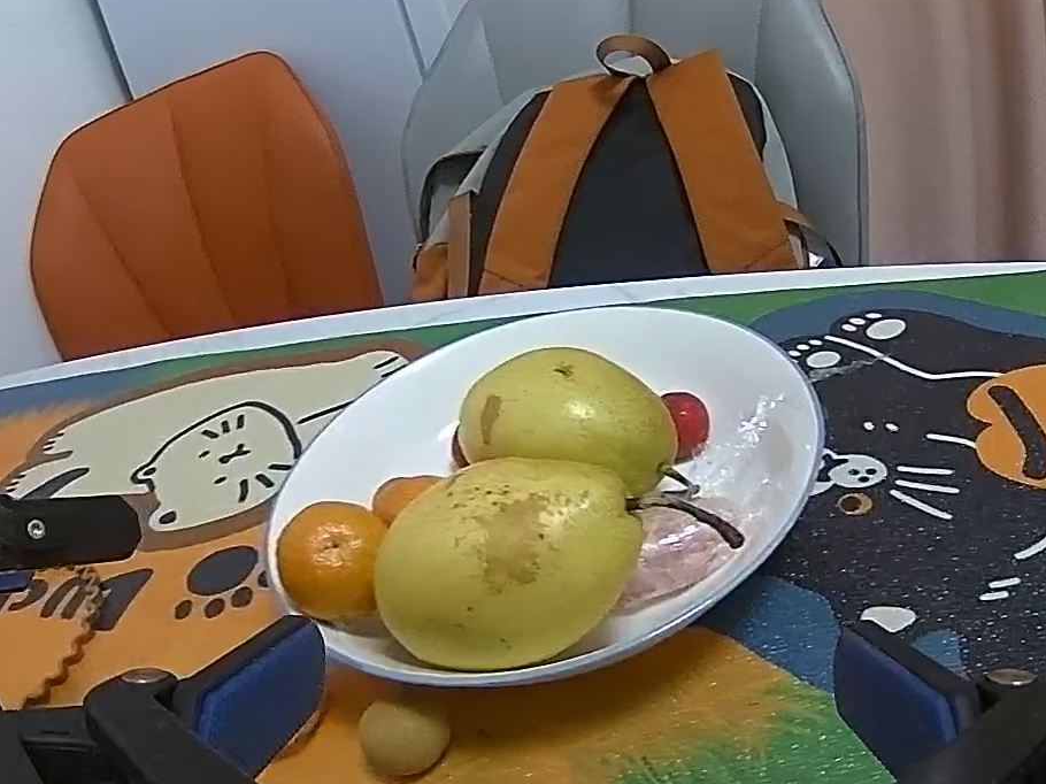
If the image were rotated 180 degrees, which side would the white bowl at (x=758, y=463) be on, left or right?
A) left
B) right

A

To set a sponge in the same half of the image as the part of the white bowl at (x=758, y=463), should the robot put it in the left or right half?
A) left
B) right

B

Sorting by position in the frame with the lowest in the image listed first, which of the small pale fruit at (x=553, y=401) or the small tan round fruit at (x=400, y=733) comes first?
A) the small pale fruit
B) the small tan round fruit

B

